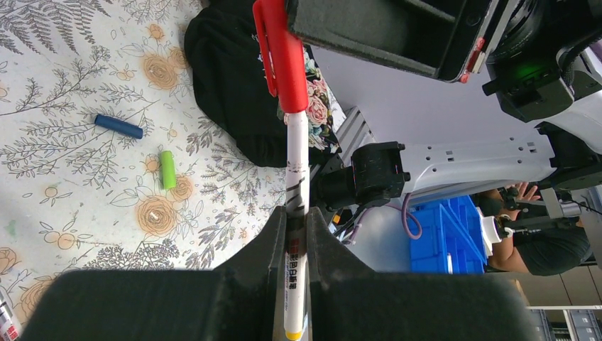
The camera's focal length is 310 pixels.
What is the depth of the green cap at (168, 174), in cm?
34.3
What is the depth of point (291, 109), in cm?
11.4
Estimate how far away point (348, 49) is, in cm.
11.3
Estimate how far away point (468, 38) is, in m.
0.13
